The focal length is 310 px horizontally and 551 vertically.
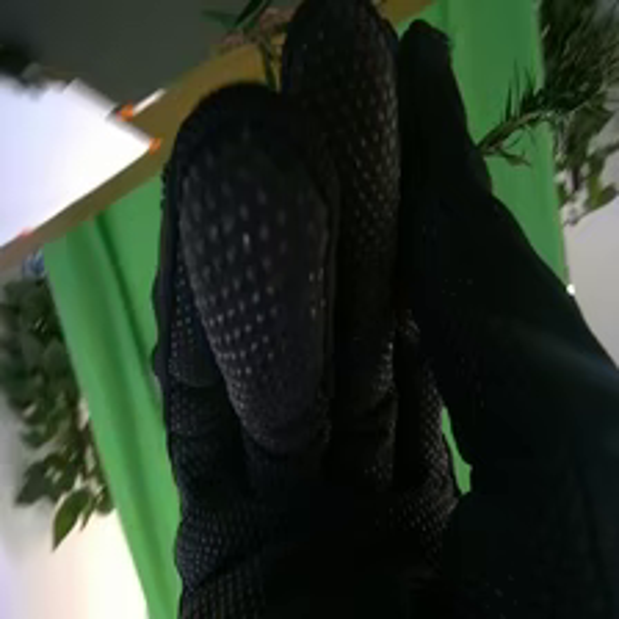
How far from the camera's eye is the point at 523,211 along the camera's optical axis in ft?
3.724

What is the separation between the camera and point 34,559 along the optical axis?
94.29 inches

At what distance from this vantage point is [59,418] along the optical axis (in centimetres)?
249.4

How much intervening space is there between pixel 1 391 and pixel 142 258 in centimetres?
198.7

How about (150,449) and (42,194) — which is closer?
(42,194)

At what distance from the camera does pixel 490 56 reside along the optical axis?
1112 millimetres

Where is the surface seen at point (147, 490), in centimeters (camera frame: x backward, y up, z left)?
(-131.3, -43.6, 69.7)

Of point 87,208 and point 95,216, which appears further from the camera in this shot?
point 95,216

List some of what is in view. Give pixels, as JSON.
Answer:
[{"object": "green sprig", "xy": [529, 109]}]

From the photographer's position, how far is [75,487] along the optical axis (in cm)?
259.4

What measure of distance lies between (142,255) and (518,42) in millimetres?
1502

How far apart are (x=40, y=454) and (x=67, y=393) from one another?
0.320 metres

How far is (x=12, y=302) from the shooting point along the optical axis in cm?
235.2

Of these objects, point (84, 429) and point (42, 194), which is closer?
point (42, 194)

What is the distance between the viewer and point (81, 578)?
267.2 centimetres

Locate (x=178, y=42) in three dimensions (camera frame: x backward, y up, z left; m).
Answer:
(-0.225, 0.108, 0.097)

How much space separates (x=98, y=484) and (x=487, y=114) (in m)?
3.208

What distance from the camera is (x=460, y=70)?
1119 mm
